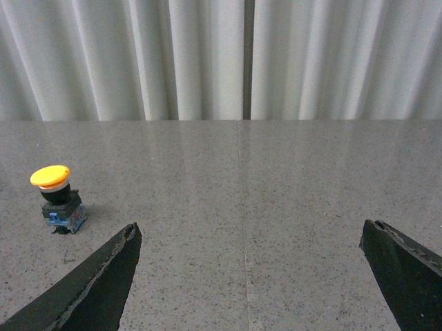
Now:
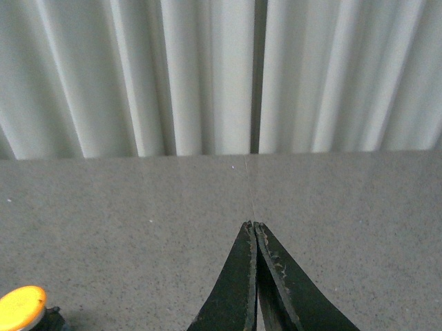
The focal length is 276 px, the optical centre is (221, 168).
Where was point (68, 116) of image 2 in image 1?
[87, 84]
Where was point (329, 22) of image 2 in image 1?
[308, 0]
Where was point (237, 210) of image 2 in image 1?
[225, 153]
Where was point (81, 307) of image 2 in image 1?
[93, 203]
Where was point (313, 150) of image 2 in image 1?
[299, 118]
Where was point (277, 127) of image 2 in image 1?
[266, 95]
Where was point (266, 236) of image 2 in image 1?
on the gripper
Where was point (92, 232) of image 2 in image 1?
[104, 164]
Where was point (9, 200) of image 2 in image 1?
[37, 145]
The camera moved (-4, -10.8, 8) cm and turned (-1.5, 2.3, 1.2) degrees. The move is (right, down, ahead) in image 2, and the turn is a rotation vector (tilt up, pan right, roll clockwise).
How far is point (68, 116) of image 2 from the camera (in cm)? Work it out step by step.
Match in image 1: (87, 84)
Lens distortion: small
Without the rotation = (87, 84) rotated by (1.5, -2.3, -1.2) degrees = (70, 77)
Disparity in y = 77 - 116 = -39 px
Pixels from centre = 77 - 168 = -91 px
Depth = (focal length × move down - pixels from centre × move ahead) / disparity = (276 × (-10.8) - (-91) × 8) / (-39) = (-2980.8 - (-728)) / (-39) = -2252.8 / (-39) = 57.8 cm
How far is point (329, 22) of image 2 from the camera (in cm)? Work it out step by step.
Match in image 1: (308, 0)
Lens distortion: small
Without the rotation = (308, 0) rotated by (1.5, -2.3, -1.2) degrees = (294, -10)
Disparity in x = 294 - 329 = -35 px
Pixels from centre = 294 - 221 = 73 px
Depth = (focal length × move right - pixels from centre × move ahead) / disparity = (276 × (-4) - 73 × 8) / (-35) = (-1104 - 584) / (-35) = -1688 / (-35) = 48.2 cm
